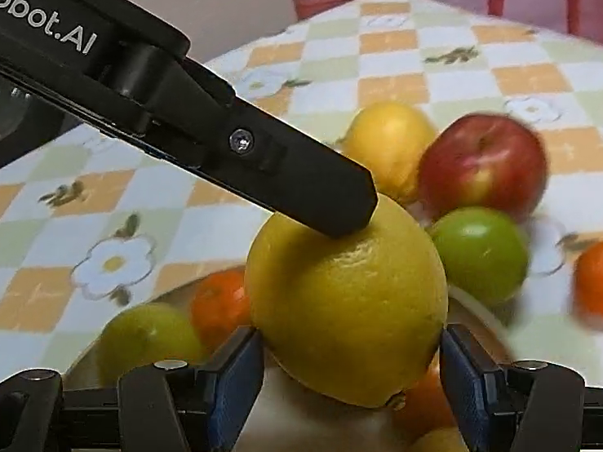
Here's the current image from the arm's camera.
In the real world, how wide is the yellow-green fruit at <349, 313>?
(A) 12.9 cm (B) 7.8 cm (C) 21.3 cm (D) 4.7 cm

(D)

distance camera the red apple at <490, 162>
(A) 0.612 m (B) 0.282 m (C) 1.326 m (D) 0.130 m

(B)

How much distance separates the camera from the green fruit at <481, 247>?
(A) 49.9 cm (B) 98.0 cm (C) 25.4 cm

(C)

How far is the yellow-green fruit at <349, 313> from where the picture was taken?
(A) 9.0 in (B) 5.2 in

(B)

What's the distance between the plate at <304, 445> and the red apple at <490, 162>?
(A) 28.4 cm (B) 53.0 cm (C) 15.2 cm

(C)

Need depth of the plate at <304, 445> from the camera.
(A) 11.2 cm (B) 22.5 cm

(B)

